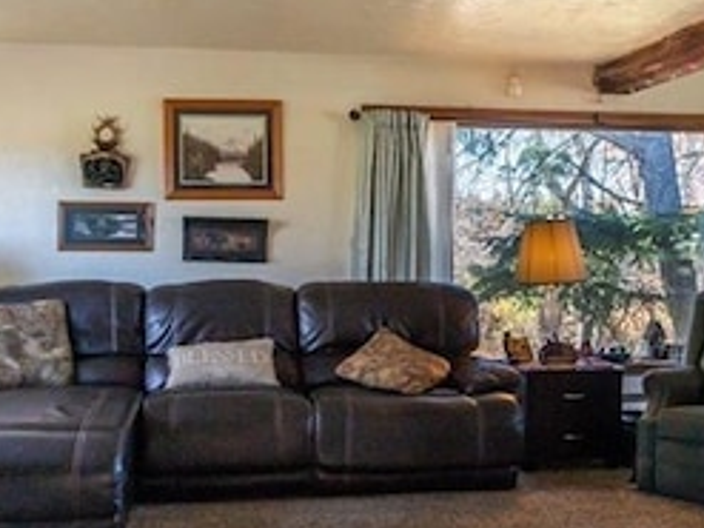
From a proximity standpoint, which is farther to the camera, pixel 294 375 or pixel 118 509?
pixel 294 375

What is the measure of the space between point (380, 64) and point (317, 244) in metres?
1.20

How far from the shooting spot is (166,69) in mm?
5150

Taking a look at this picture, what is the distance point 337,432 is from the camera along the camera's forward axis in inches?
157

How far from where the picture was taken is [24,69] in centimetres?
506

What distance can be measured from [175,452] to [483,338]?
7.70ft

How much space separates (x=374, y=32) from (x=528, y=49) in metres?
0.99

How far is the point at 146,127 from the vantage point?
514 centimetres

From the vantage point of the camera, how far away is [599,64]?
5.44 m

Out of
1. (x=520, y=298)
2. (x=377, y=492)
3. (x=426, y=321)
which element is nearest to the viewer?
(x=377, y=492)

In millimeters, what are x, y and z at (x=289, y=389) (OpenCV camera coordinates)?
(-321, 649, 4338)

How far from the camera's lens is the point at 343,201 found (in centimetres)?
531

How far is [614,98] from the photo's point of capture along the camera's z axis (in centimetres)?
556

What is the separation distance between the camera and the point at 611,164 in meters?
5.68

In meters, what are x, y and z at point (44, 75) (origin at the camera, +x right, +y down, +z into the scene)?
(-1.84, -1.13, 5.08)

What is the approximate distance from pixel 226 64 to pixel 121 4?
107 cm

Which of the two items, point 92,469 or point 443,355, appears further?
point 443,355

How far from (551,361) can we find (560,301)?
914 millimetres

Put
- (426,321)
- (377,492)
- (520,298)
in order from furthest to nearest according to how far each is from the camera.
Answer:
(520,298)
(426,321)
(377,492)

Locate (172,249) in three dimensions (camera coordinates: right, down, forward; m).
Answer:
(-1.10, -0.09, 5.18)

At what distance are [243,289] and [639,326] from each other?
275 cm

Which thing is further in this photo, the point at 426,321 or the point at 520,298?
the point at 520,298

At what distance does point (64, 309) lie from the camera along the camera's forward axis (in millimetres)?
4531
